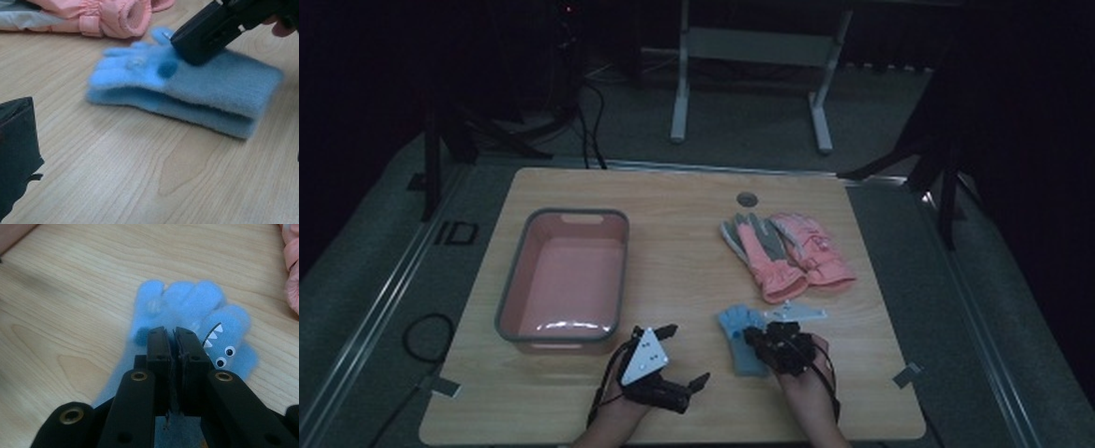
Question: camera to the small blue fleece glove near (178, 84) distance pls
Tell me briefly.
Answer: About 17.4cm from the camera.

Question: 34cm — is pixel (182, 188) closer than that to the camera? Reply YES or NO.
Answer: YES

Question: Which one is closer to the lens, pixel (172, 213) or pixel (66, 118), in this image? Tell me briefly.
Answer: Closer: pixel (172, 213)

Question: What's the depth of pixel (142, 164) in this frame? Tell me briefly.
Answer: 16.1cm from the camera.

Question: Camera-to-pixel (118, 81) range? Tell me briefly.
Answer: 18.3cm from the camera.

Question: Length of the straight line joining the small blue fleece glove near (178, 84) and pixel (142, 164)? Tell me briefly.
Answer: About 5.6cm, straight-line.

